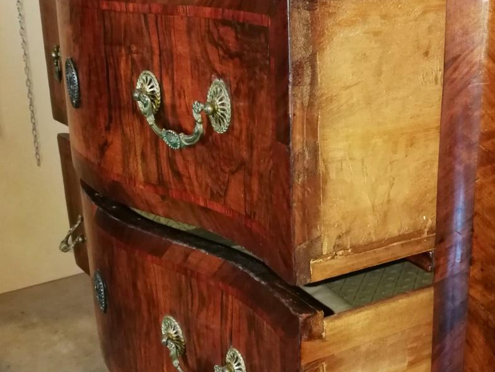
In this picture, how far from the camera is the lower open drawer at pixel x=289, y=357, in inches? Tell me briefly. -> Looks like 39.3 inches.
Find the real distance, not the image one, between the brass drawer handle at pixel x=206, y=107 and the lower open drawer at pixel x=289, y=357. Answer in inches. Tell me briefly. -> Looks like 10.2 inches.
